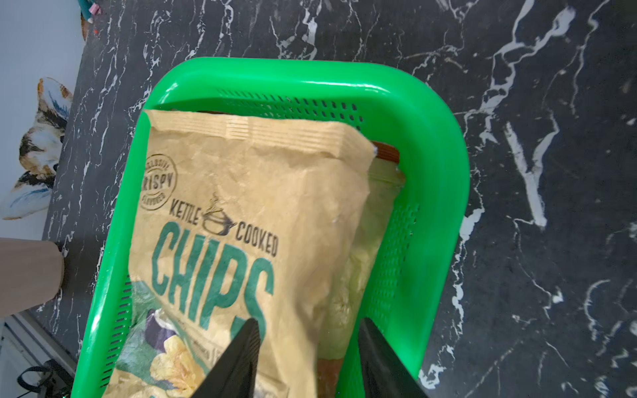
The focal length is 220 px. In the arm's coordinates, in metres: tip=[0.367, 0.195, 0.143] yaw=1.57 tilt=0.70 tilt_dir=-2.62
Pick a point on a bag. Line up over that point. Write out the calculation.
Bag: pixel (255, 188)
Spot straight below the gripper: (363, 275)
Gap right in the image ~ -0.051 m
Gap up in the image ~ 0.065 m
Image right, in the arm's axes = (cos(yaw), sin(yaw)) = (cos(1.57), sin(1.57)) = (0.001, 1.000)
Image up, in the arm's axes = (-sin(yaw), cos(yaw)) = (-1.000, 0.001)
Move = gap right * image right + gap up * image up = -0.051 * (0.001, 1.000) + 0.065 * (-1.000, 0.001) = (-0.065, -0.051) m
New position = tip + move = (0.367, 0.195) + (-0.065, -0.051) = (0.302, 0.144) m
Length of the move = sqrt((-0.065)**2 + (-0.051)**2) = 0.083 m
Lined up already (within 0.02 m)? 0.083 >= 0.02, so no
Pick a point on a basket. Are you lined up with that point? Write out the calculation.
Basket: pixel (368, 96)
Spot straight below the gripper: (363, 275)
Gap right in the image ~ 0.021 m
Gap up in the image ~ 0.117 m
Image right, in the arm's axes = (cos(yaw), sin(yaw)) = (cos(1.57), sin(1.57)) = (0.001, 1.000)
Image up, in the arm's axes = (-sin(yaw), cos(yaw)) = (-1.000, 0.001)
Move = gap right * image right + gap up * image up = 0.021 * (0.001, 1.000) + 0.117 * (-1.000, 0.001) = (-0.117, 0.021) m
New position = tip + move = (0.367, 0.195) + (-0.117, 0.021) = (0.250, 0.216) m
Length of the move = sqrt((-0.117)**2 + 0.021**2) = 0.119 m
Lined up (within 0.02 m)? 0.119 >= 0.02, so no
